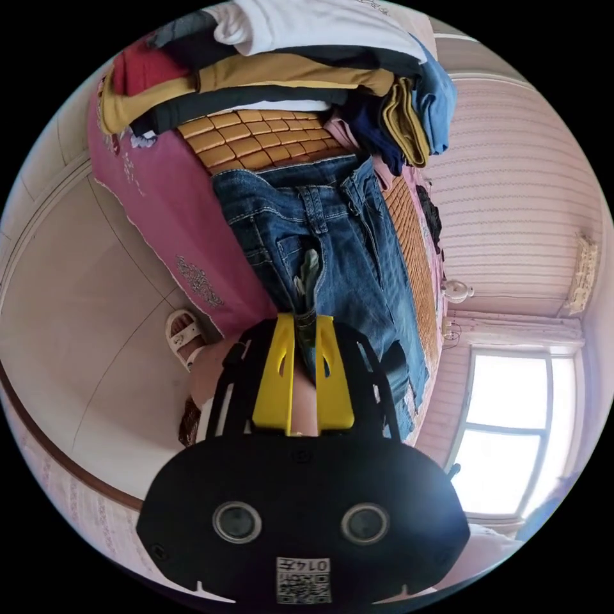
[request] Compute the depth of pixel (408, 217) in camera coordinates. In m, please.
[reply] About 0.673m.
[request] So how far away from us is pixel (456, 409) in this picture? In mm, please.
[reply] I'd say 1672mm.
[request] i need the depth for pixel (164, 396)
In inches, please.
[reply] Roughly 21.0in.
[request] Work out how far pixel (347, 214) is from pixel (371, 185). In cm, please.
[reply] Estimated: 17.8cm.
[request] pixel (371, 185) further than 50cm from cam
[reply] nope
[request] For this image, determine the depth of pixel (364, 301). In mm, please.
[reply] I'd say 295mm.
